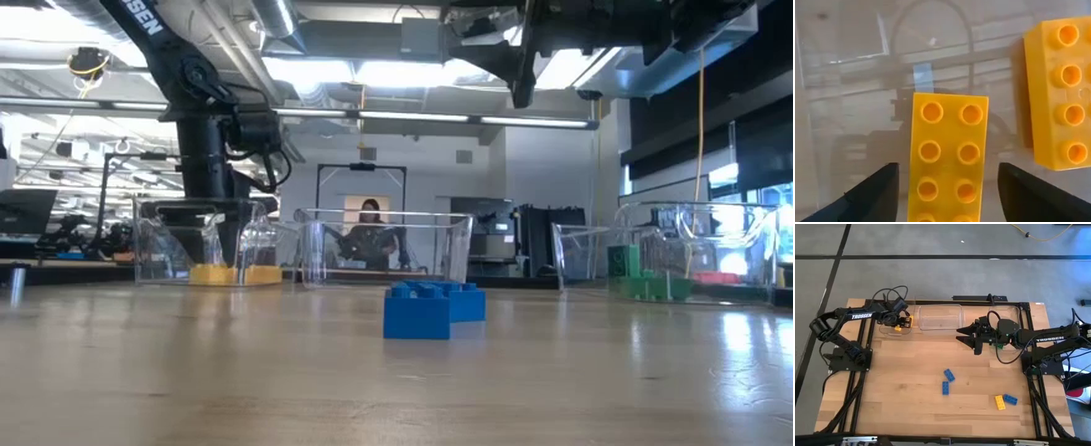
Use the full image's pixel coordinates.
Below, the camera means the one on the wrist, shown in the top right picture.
(1) What's the offset between my fingertips and the yellow block at [946, 166], per axis of my own frame? (in mm) Digits only. Positive means right and up and forward.
Solution: 0, 5, 1
